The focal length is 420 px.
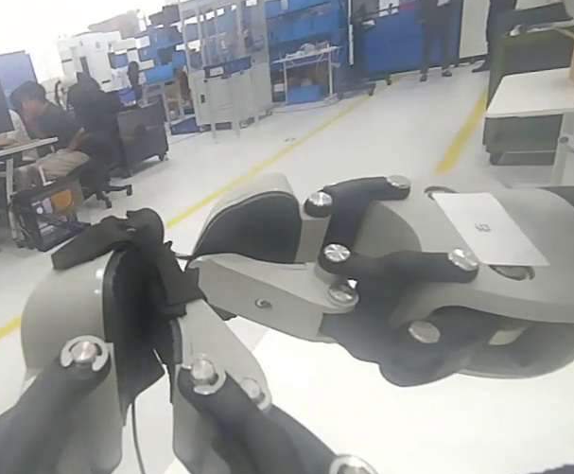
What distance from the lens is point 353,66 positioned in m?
6.26

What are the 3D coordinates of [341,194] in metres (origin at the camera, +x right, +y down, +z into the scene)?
(0.018, -0.016, 0.183)

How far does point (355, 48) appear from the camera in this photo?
6.20 metres

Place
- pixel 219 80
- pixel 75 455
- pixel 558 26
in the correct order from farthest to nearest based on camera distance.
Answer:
1. pixel 219 80
2. pixel 558 26
3. pixel 75 455

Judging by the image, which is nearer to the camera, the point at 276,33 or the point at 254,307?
the point at 254,307

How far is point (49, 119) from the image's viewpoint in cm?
302.5

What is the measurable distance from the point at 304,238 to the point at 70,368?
0.12 metres

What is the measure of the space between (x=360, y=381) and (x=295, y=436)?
0.52m

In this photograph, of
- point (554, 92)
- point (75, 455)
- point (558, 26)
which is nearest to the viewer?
point (75, 455)

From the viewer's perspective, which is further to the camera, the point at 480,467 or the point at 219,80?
the point at 219,80

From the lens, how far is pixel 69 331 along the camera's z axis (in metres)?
0.10

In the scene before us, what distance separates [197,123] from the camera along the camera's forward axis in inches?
211.14

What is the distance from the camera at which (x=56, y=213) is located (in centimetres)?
279.0

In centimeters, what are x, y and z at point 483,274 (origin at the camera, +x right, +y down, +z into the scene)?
(5.4, 1.2, 15.2)

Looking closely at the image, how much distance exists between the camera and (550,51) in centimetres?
287.0

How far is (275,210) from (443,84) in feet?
20.24

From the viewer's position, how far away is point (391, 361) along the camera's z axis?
0.16 m

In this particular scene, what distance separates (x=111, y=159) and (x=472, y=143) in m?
2.80

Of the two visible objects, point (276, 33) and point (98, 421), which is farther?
point (276, 33)

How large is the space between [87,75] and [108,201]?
1.15 metres

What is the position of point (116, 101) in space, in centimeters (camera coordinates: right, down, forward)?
(-152.8, -122.4, 359.7)

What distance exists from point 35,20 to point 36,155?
3822 millimetres

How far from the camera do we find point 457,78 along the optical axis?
6086 millimetres
